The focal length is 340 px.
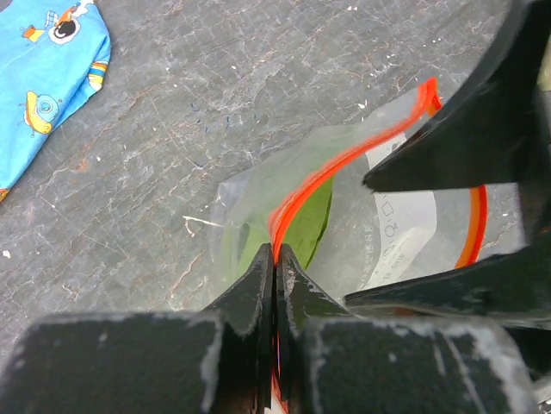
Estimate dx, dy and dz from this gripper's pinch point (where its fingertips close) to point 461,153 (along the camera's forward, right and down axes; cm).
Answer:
(1.7, 9.2, -4.6)

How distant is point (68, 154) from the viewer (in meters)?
0.385

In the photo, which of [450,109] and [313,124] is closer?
[450,109]

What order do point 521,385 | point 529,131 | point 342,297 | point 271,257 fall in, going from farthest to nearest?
point 342,297, point 529,131, point 271,257, point 521,385

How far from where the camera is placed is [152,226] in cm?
37.3

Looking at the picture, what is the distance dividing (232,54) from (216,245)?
228 mm

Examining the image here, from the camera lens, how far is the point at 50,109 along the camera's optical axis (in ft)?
1.225

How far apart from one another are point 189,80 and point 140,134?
0.284 feet

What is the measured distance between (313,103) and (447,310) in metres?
0.323

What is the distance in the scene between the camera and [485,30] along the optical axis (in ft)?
1.336

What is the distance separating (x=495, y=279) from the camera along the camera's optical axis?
97 mm

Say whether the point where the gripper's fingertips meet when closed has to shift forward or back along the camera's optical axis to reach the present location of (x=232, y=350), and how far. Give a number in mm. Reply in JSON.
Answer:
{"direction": "back", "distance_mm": 108}

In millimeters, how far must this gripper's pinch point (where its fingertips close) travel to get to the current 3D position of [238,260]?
226

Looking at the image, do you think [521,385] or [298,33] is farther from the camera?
[298,33]

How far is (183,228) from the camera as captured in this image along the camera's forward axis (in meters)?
0.372

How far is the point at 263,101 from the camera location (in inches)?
15.51

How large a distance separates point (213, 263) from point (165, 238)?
0.061 meters

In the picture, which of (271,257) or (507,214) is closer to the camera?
(271,257)

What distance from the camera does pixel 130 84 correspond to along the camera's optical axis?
398 millimetres

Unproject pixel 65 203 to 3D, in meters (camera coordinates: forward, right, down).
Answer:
(0.377, -0.244, -0.003)

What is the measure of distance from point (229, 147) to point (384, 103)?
0.188 meters

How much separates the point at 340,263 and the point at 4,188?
37.8 centimetres

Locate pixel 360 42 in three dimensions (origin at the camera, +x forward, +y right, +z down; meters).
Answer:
(0.405, 0.096, -0.198)

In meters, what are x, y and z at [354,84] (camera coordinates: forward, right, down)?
(0.397, 0.087, -0.144)

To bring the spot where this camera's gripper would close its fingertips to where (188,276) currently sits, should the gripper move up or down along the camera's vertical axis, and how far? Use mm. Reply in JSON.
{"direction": "down", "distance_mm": 57}

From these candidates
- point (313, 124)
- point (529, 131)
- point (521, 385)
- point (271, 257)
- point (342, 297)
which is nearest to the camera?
point (521, 385)

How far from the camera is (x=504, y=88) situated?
0.136 m
